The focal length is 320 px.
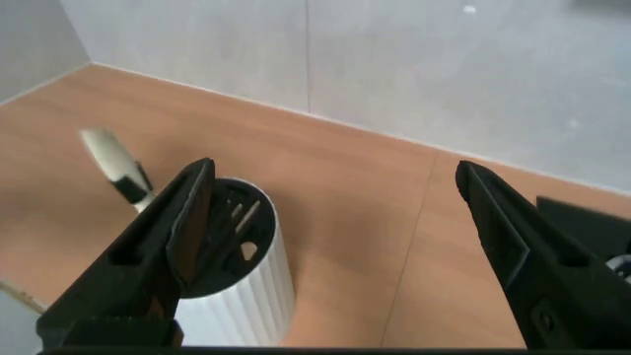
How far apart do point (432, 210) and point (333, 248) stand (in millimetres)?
201

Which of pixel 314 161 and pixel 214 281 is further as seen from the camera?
pixel 314 161

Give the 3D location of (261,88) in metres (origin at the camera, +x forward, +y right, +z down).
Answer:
(0.799, -0.127, -0.218)

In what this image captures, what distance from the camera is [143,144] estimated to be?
761mm

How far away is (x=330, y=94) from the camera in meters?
0.721

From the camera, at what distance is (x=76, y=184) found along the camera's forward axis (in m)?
0.668

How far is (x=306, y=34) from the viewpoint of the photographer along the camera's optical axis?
651 millimetres

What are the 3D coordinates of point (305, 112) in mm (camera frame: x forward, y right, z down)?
(792, -20, -156)

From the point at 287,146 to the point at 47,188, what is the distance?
0.504 meters

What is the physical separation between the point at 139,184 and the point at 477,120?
584mm

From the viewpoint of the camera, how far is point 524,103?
56.0 centimetres

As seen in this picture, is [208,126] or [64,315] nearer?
[64,315]

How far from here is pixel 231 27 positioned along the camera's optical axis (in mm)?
718

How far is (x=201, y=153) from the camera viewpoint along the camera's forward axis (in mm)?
708

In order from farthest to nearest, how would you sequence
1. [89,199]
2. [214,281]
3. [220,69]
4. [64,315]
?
[220,69]
[89,199]
[214,281]
[64,315]

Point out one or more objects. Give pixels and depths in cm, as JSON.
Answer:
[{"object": "holder", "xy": [246, 266], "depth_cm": 30.6}]

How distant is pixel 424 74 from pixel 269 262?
468 millimetres

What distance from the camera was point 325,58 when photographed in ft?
2.191
